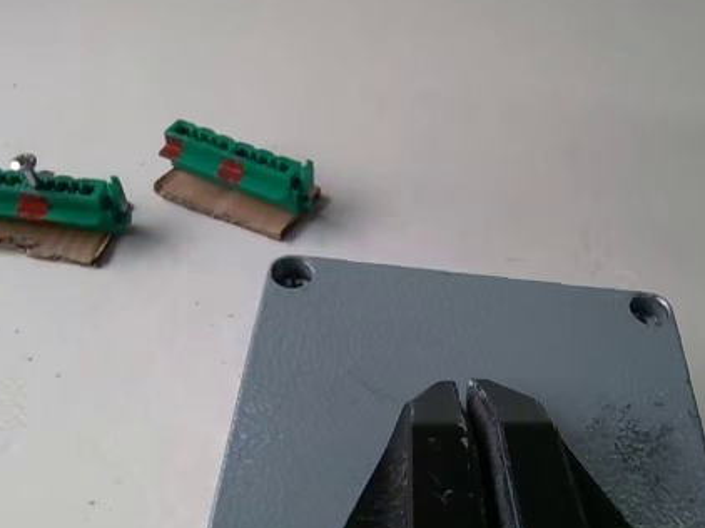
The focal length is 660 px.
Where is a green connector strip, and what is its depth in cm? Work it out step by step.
Location: (276, 179)
Edge pixels: (165, 143), (315, 191)
Span in the image = sqrt((315 - 165)^2 + (191 - 143)^2) = 157 px
Real span: about 5.0 cm
Distance = focal length * real span / span in the image = 660 * 5.0 / 157 = 21.0 cm
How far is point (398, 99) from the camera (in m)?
0.26
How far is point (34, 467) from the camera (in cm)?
15.6
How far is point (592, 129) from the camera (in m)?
0.26
